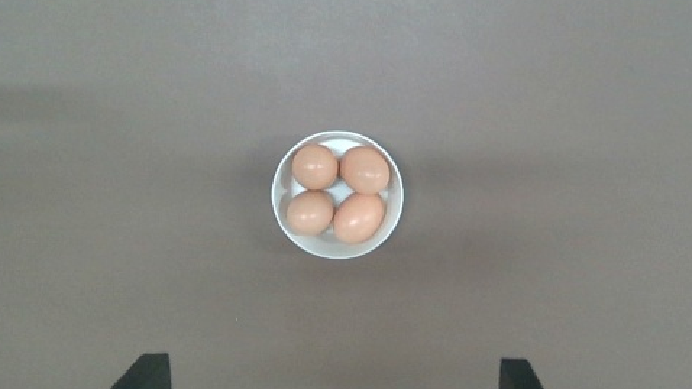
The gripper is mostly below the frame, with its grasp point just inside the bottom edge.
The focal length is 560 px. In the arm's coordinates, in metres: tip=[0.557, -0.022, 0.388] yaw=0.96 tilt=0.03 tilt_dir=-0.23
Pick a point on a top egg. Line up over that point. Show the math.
Top egg: at (313, 162)
Where the gripper would land: (357, 180)
Offset right in the picture ≈ -0.038 m
Offset up in the picture ≈ 0.017 m
Picture right, in the arm's axes = (cos(yaw), sin(yaw)) = (cos(0.96), sin(0.96)) = (0.574, 0.819)
Picture up, in the arm's axes = (-sin(yaw), cos(yaw)) = (-0.819, 0.574)
Move = offset right · picture right + offset up · picture up = -0.038 · (0.574, 0.819) + 0.017 · (-0.819, 0.574) = (-0.036, -0.021) m
Goal = tip + move = (0.557, -0.022) + (-0.036, -0.021) = (0.521, -0.043) m
Length of the move = √((-0.036)² + (-0.021)²) = 0.042 m
Lined up already (within 0.02 m)? 0.042 ≥ 0.02, so no
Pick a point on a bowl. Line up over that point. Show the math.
Bowl: at (339, 140)
Where the gripper would land: (357, 180)
Offset right in the picture ≈ -0.017 m
Offset up in the picture ≈ 0.032 m
Picture right, in the arm's axes = (cos(yaw), sin(yaw)) = (cos(0.96), sin(0.96)) = (0.574, 0.819)
Picture up, in the arm's axes = (-sin(yaw), cos(yaw)) = (-0.819, 0.574)
Move = offset right · picture right + offset up · picture up = -0.017 · (0.574, 0.819) + 0.032 · (-0.819, 0.574) = (-0.036, 0.004) m
Goal = tip + move = (0.557, -0.022) + (-0.036, 0.004) = (0.521, -0.018) m
Length of the move = √((-0.036)² + 0.004²) = 0.036 m
Lined up already (within 0.02 m)? 0.036 ≥ 0.02, so no
